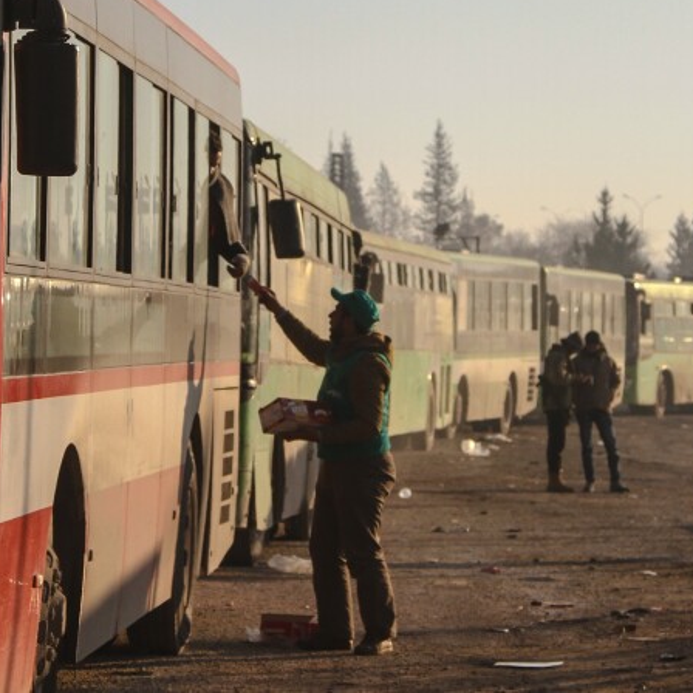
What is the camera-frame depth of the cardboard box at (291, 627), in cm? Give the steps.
Edges: (258, 628), (316, 630)
Physical size parallel to the image plane ≈ 32.0 cm
Size in the image = √((316 - 258)² + (630 - 628)²) = 58 px
Focal length ≈ 2440 px
Distance = focal length · physical size / size in the image = 2440 · 32.0 / 58 = 1346.2 cm
